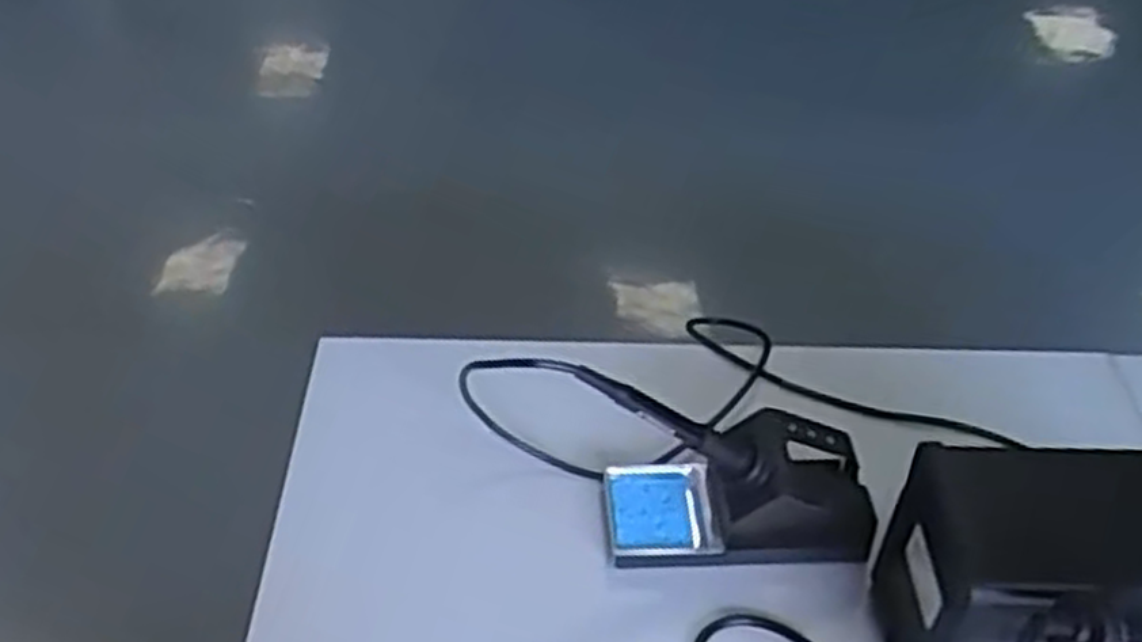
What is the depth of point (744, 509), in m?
0.653
